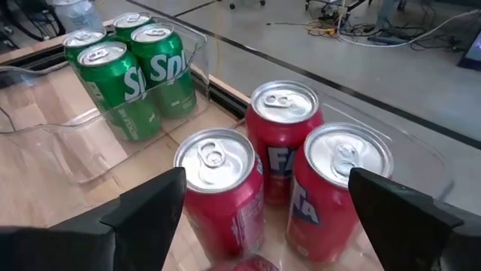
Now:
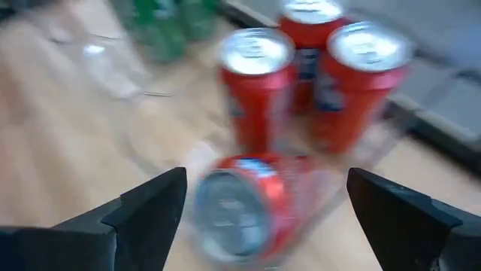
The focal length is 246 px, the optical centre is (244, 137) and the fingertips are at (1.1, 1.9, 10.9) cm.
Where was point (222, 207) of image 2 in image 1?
out of view
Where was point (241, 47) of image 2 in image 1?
[200, 154]
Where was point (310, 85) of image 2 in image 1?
[287, 182]
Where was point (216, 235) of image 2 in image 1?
out of view
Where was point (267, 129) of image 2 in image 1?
[239, 242]
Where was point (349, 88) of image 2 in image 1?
[325, 203]
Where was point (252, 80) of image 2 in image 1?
[216, 197]
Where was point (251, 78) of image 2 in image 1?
[214, 196]
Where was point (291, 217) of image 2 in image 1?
out of view
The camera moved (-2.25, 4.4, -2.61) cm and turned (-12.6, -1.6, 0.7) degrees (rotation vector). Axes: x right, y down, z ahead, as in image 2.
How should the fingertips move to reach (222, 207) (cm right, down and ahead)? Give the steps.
Same point in image 1: out of view, so can't triangulate
Depth ~ 14.2 cm
Right of the camera = (x - centre x) * depth / focal length = (222 - 244) * 14.2 / 246 = -1.3 cm
Down from the camera = (y - centre y) * depth / focal length = (207 - 137) * 14.2 / 246 = 4.0 cm
From the fingertips = (right, down, depth) - fingertips = (-1.3, 4.0, 14.2) - (1.1, 1.9, 10.9) = (-2.4, 2.1, 3.3) cm
Between the fingers? no
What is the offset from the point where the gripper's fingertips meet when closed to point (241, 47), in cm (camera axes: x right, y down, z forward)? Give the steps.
Same point in image 1: (200, 154)
Lens distortion: small
With the camera's turn undone = (200, 154) rotated by (12.6, 1.6, -0.7) degrees = (207, 100)
Parallax in y = 100 - 47 = 53 px
Pixels from centre = 100 - 137 = -37 px
Depth = (focal length * move down - pixels from centre * move ahead) / parallax = (246 * 4.4 - (-37) * (-2.61)) / 53 = (1082.4 - 96.57) / 53 = 985.83 / 53 = 18.6 cm
Right of the camera = (x - centre x) * depth / focal length = (241 - 244) * 18.6 / 246 = -0.2 cm
Down from the camera = (y - centre y) * depth / focal length = (47 - 137) * 18.6 / 246 = -6.8 cm
From the fingertips = (right, down, depth) - fingertips = (-0.2, -6.8, 18.6) - (1.1, 1.9, 10.9) = (-1.3, -8.7, 7.7) cm
Between the fingers? no
